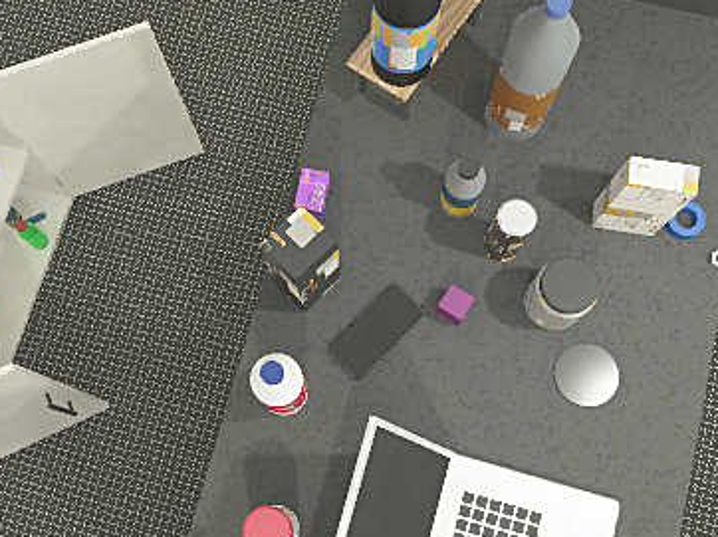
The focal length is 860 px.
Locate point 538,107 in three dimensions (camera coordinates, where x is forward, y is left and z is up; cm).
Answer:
(124.3, -25.3, 22.6)

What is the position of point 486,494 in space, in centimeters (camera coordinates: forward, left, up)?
(119.7, -17.8, -31.6)

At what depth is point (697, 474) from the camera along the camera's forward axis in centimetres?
207.6

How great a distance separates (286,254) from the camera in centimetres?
109.9

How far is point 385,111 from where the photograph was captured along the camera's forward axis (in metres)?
1.364

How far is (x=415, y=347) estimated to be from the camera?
126.4cm

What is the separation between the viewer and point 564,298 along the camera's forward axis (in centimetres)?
117.1

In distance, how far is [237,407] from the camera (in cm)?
124.0

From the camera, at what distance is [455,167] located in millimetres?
1218

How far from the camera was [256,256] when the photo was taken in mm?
2219
